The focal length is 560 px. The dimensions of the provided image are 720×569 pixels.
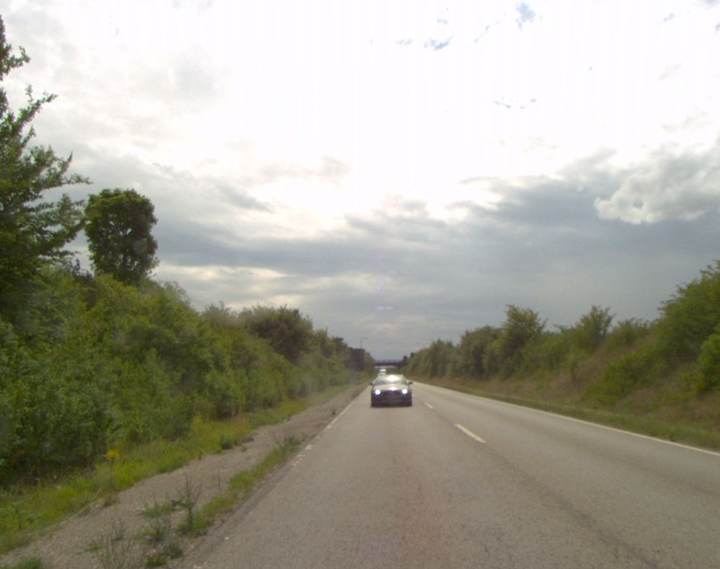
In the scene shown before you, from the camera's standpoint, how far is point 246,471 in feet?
32.1

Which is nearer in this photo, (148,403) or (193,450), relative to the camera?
(193,450)

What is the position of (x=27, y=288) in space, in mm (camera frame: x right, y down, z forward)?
(-7982, 189, 13991)

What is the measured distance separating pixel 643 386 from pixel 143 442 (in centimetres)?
1903

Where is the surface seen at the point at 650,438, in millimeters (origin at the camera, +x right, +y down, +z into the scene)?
(6506, 3428, 11896)

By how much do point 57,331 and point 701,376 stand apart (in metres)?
19.3

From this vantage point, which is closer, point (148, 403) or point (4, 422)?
point (4, 422)

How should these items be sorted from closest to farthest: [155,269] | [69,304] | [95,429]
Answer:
[95,429] → [69,304] → [155,269]

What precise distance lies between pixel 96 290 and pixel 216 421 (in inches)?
241

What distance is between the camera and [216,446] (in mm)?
14180

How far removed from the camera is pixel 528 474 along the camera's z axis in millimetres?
8262

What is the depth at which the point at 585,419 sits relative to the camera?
16357mm

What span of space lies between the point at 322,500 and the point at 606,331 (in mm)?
33913

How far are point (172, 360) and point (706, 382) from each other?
56.8 ft

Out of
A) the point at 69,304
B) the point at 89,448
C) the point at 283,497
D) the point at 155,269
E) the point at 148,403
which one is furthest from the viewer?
the point at 155,269

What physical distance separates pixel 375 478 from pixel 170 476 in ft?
14.1

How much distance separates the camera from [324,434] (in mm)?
14731

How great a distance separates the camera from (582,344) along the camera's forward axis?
36.0 m

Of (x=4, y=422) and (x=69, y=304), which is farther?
(x=69, y=304)

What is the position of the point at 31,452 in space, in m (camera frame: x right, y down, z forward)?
(-4.94, 2.55, 8.31)

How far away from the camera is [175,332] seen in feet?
61.0

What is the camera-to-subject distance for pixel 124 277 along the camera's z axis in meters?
22.7

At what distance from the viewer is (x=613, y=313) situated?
37.0 m
